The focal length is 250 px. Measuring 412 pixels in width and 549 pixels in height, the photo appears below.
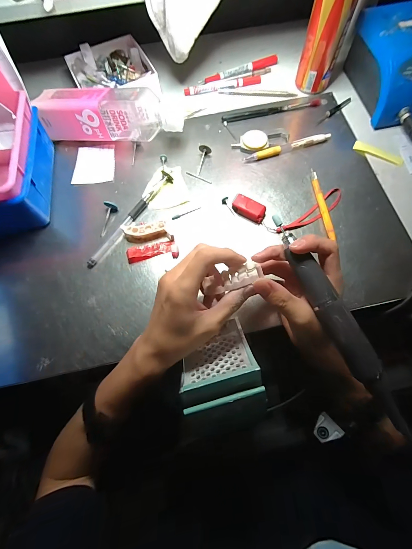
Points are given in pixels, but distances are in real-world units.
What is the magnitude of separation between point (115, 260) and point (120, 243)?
0.94 inches

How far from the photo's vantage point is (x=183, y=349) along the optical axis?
23.5 cm

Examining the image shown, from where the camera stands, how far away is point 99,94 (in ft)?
1.165

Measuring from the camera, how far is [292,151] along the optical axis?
0.375 meters

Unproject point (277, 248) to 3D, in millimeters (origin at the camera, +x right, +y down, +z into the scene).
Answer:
(71, -25, 245)

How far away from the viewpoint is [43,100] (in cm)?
35.8

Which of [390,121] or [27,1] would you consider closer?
[27,1]

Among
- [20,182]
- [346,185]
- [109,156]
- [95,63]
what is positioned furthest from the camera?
[95,63]

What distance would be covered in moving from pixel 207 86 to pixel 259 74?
98 mm

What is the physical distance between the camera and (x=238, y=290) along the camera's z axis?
237 millimetres

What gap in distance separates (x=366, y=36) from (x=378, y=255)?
341mm

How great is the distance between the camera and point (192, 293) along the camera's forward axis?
222 mm

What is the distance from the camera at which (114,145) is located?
405 mm

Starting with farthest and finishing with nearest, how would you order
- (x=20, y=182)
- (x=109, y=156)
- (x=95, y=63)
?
(x=95, y=63) → (x=109, y=156) → (x=20, y=182)

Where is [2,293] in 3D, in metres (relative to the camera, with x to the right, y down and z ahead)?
(-0.268, 0.025, 0.345)

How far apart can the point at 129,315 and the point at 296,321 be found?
19.4 centimetres

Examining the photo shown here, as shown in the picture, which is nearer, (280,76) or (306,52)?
(306,52)

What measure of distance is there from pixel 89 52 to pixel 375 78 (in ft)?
1.534

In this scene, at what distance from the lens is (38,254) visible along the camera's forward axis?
346mm

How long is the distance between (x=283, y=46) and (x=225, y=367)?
1.898 feet

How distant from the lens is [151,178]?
0.374 m

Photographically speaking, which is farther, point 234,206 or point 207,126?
point 207,126

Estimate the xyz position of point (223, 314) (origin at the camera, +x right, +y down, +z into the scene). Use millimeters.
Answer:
(17, 38, 236)
